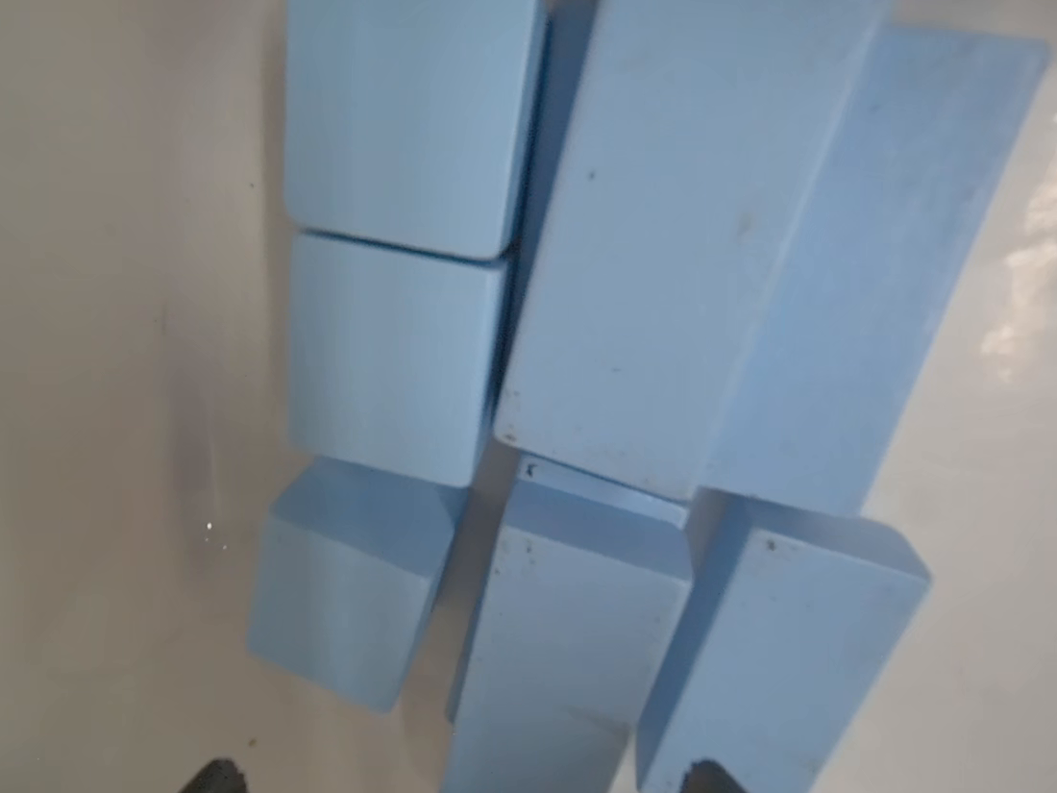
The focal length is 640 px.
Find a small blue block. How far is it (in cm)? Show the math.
Position in the image: (410, 38)
Endpoints: (286, 88), (530, 118)
Span in the image = √((530 − 286)² + (118 − 88)²) = 246 px
Real span ≈ 3.0 cm
Depth = focal length × real span ÷ span in the image = 640 × 3.0 ÷ 246 = 7.8 cm
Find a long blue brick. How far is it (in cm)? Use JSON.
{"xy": [744, 7], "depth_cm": 6.7}
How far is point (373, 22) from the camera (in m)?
0.07
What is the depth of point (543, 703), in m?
0.11
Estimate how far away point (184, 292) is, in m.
0.12
